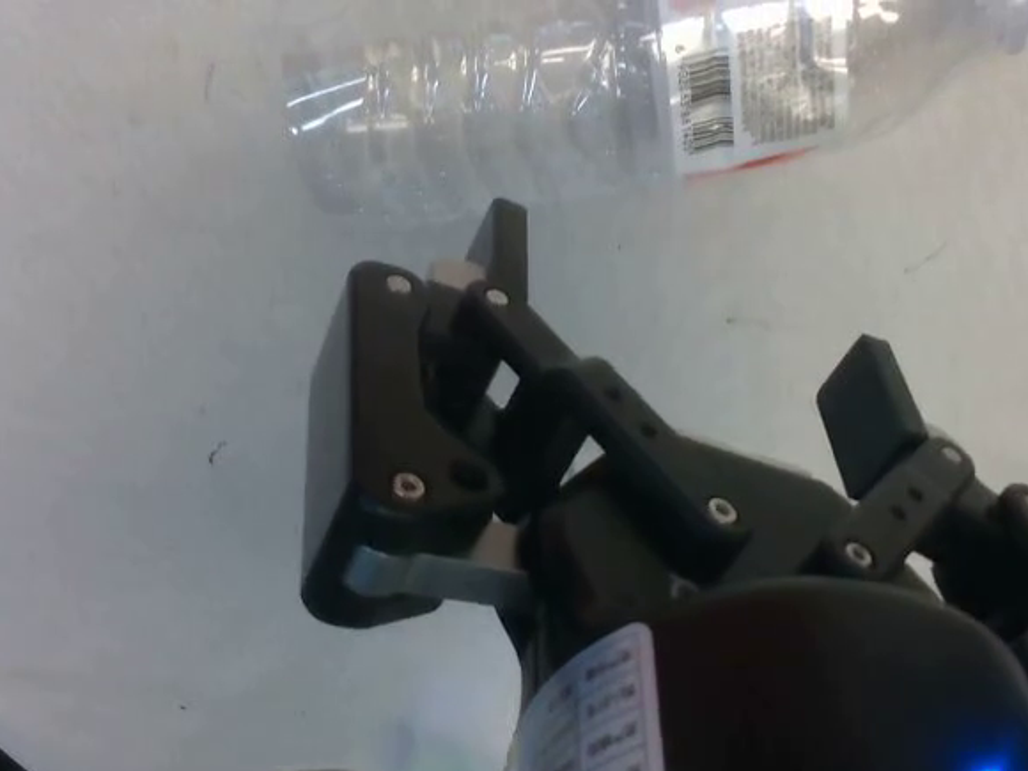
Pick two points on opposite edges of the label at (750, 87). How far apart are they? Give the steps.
Physical size ≈ 4.8 cm
Edge pixels: (669, 87), (848, 87)
Size in the image = 848 - 669 = 179 px
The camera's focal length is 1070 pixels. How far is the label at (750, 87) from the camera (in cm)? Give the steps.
Depth = focal length × physical size / size in the image = 1070 × 4.8 / 179 = 28.7 cm
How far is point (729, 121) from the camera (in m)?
0.296
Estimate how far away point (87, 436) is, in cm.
45.5
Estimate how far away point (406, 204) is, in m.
0.311
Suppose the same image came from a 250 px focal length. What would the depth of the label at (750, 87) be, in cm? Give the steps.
Depth = focal length × physical size / size in the image = 250 × 4.8 / 179 = 6.7 cm
